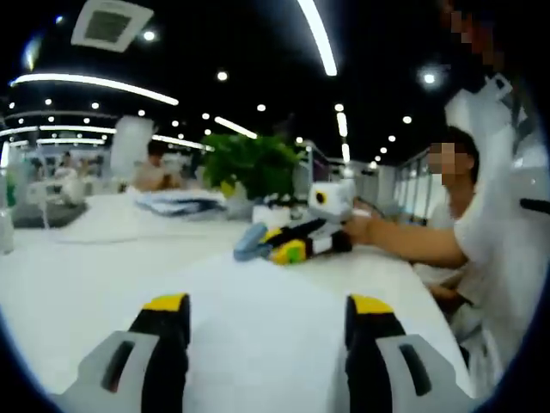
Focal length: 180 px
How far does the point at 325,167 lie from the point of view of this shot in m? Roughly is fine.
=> About 0.8 m
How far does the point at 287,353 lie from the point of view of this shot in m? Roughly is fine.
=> About 0.1 m
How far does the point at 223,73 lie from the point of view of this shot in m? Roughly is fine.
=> About 2.6 m
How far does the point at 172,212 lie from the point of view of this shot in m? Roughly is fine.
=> About 0.4 m
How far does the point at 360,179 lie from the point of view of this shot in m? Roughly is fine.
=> About 5.8 m
